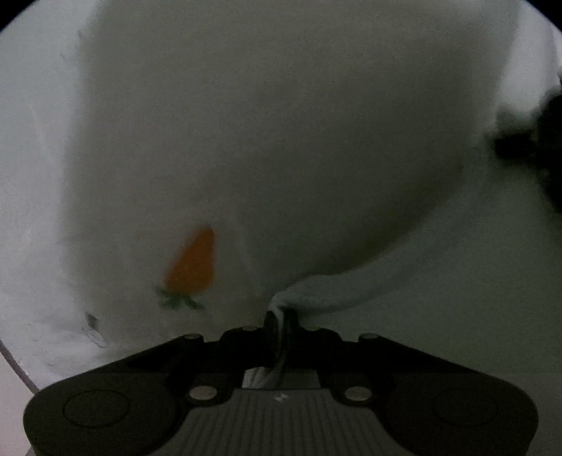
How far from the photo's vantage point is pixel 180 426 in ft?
0.155

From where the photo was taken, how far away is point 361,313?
0.464 feet

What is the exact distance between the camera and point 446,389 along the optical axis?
0.178 feet

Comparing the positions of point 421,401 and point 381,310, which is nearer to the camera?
point 421,401

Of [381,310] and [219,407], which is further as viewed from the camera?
[381,310]

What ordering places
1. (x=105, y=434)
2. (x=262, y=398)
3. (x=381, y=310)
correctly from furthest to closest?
(x=381, y=310) → (x=262, y=398) → (x=105, y=434)

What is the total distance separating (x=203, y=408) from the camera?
5.4cm

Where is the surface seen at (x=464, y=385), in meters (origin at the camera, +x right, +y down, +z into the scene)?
(0.051, 0.037, 0.054)

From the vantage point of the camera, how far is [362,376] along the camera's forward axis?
0.218 feet

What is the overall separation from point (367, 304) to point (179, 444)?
0.122 m

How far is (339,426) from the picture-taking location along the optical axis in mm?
49

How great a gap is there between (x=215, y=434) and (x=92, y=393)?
0.037 metres

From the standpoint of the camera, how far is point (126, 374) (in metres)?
0.062

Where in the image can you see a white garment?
[281, 140]

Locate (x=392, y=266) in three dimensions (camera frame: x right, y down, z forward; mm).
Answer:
(61, 6, 138)

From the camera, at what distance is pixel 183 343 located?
8.8cm

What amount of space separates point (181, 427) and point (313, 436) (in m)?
0.030
